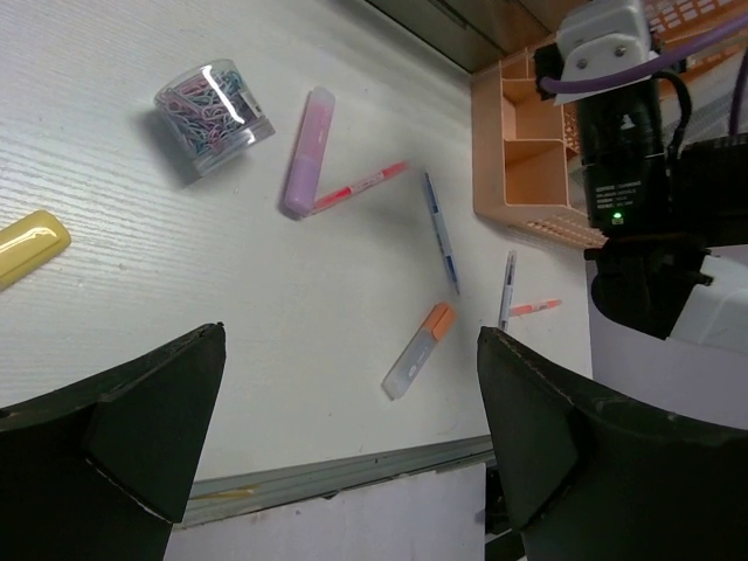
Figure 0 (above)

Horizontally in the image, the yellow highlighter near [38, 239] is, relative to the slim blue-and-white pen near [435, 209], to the left.
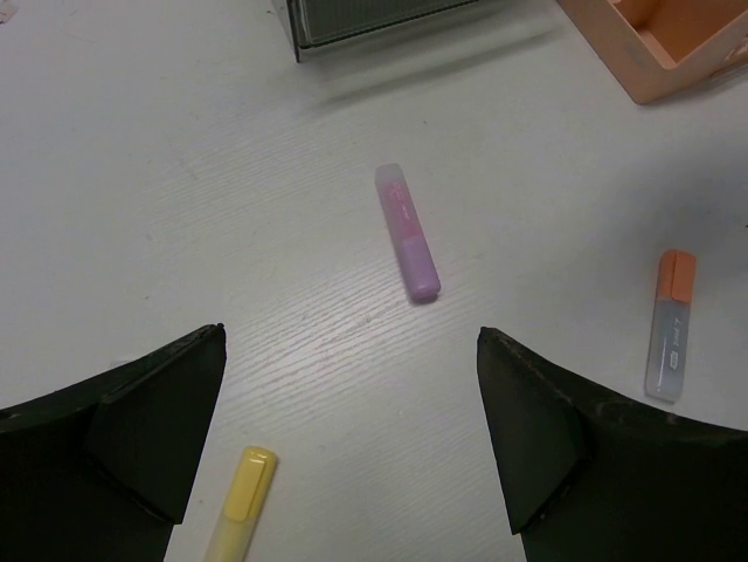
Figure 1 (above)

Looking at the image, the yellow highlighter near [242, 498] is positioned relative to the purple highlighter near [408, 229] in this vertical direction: down.
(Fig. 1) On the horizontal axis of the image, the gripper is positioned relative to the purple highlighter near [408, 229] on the left.
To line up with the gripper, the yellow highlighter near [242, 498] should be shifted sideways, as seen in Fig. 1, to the right.
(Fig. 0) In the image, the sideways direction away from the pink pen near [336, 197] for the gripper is right.
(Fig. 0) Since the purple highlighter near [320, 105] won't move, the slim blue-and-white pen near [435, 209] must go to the left in the image to meet it.
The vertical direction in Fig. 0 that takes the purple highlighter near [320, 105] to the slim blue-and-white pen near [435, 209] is down.
